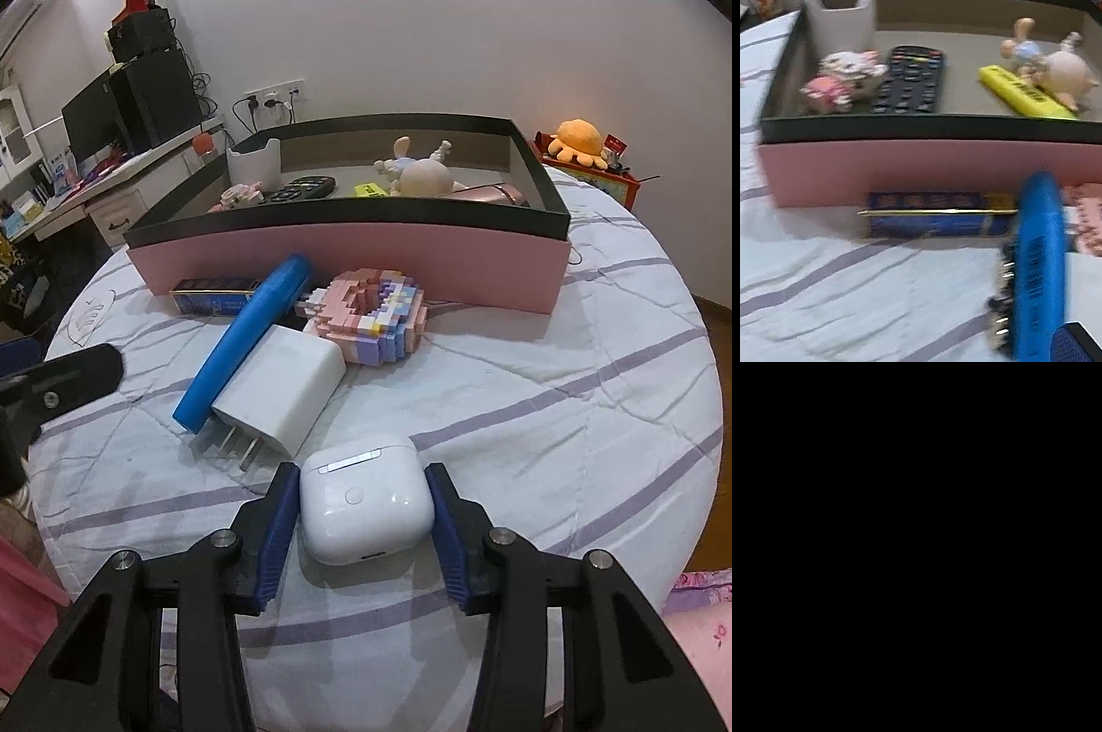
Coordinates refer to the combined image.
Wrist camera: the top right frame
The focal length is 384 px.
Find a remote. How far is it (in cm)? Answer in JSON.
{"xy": [911, 81], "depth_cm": 25.4}
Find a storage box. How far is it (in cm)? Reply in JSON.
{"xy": [986, 171], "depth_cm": 19.3}
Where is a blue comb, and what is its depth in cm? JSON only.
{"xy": [1038, 268], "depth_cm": 15.7}
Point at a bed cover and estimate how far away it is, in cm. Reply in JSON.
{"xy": [806, 304], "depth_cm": 17.1}
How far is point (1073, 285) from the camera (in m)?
0.157
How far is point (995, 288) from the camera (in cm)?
17.9
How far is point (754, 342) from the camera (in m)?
0.158
